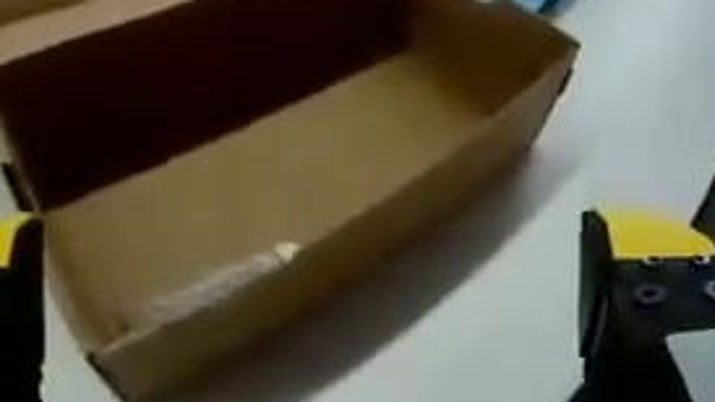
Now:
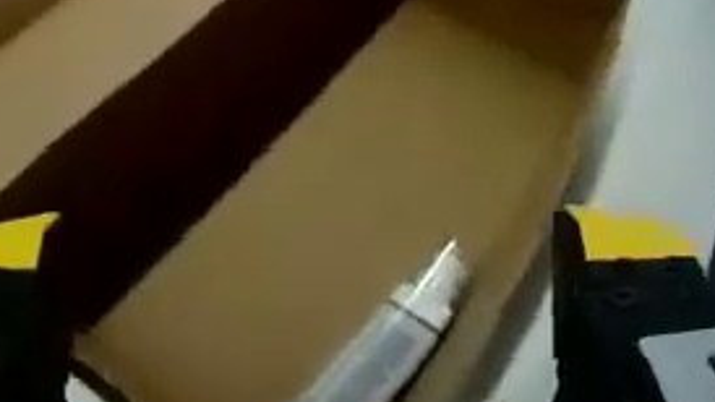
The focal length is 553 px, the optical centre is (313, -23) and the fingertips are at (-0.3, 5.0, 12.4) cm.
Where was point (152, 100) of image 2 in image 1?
[144, 45]
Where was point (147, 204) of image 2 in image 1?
[122, 134]
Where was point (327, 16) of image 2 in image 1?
[313, 43]
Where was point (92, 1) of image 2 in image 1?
out of view
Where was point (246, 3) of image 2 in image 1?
[230, 3]
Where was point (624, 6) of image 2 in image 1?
[557, 72]
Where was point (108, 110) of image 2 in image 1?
[101, 42]
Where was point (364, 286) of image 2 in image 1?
[257, 236]
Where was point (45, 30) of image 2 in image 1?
[91, 6]
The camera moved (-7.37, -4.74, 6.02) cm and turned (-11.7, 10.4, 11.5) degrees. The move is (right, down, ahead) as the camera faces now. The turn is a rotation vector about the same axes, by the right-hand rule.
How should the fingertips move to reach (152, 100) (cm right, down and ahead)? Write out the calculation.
Match in image 1: (144, 45)
Lens distortion: small
With the camera's turn undone = (144, 45) rotated by (11.7, -10.4, -11.5) degrees = (36, -22)
Shift in y = -22 − 100 = -122 px
Pixels from centre = -22 − (-23) = 1 px
Depth = (focal length × move down − pixels from centre × move ahead) / shift = (553 × (-4.74) − 1 × 6.02) / (-122) = (-2621.22 − 6.02) / (-122) = -2627.24 / (-122) = 21.5 cm
Right of the camera ≈ -6.6 cm
Down from the camera ≈ 5.0 cm
Offset = (right, down, depth) − fingertips = (-6.6, 5.0, 21.5) − (-0.3, 5.0, 12.4) = (-6.3, 0.0, 9.1) cm
Would the fingertips close on that exact spot? no
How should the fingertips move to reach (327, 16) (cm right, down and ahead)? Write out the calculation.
Match in image 1: (313, 43)
Lens distortion: small
With the camera's turn undone = (313, 43) rotated by (11.7, -10.4, -11.5) degrees = (214, -61)
Shift in x = 214 − 327 = -113 px
Pixels from centre = 214 − 313 = -99 px
Depth = (focal length × move right − pixels from centre × move ahead) / shift = (553 × (-7.37) − (-99) × 6.02) / (-113) = (-4075.61 − (-595.98)) / (-113) = -3479.63 / (-113) = 30.8 cm
Right of the camera = (x − centre x) × depth / focal length = (327 − 313) × 30.8 / 553 = 0.8 cm
Down from the camera = (y − centre y) × depth / focal length = (16 − (-23)) × 30.8 / 553 = 2.2 cm
Offset = (right, down, depth) − fingertips = (0.8, 2.2, 30.8) − (-0.3, 5.0, 12.4) = (1.1, -2.8, 18.4) cm
Would the fingertips close on that exact spot? no
